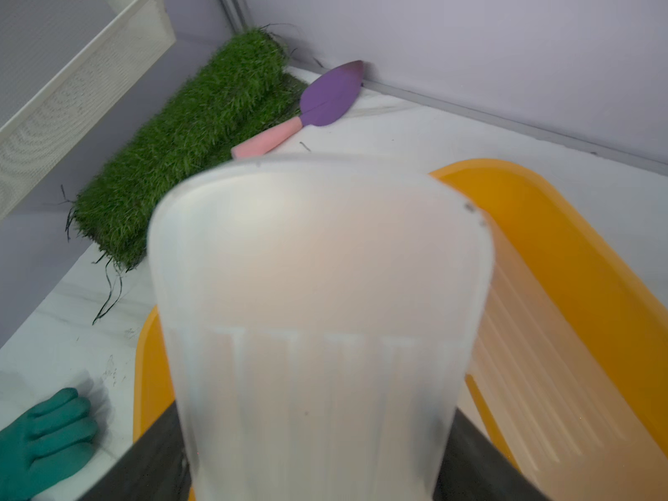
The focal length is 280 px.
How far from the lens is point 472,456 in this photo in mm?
71

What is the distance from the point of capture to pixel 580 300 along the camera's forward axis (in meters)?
0.217

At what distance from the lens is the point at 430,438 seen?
0.082 metres

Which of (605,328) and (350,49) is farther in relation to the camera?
(350,49)

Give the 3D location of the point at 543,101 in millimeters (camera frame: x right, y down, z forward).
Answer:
(220, -148, 319)

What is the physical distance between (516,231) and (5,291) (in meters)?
0.613

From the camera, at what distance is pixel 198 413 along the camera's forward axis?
77 millimetres

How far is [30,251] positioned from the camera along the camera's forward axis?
0.347m

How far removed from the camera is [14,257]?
0.339 meters

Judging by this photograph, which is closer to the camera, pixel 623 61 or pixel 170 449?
pixel 170 449

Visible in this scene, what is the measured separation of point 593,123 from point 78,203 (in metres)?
0.581

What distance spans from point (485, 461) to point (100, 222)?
40.3 centimetres

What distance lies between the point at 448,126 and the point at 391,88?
103mm

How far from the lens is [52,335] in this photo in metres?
0.339

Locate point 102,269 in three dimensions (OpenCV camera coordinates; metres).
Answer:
(-0.328, 0.026, 0.365)

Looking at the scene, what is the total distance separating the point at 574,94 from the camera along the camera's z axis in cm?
30.0
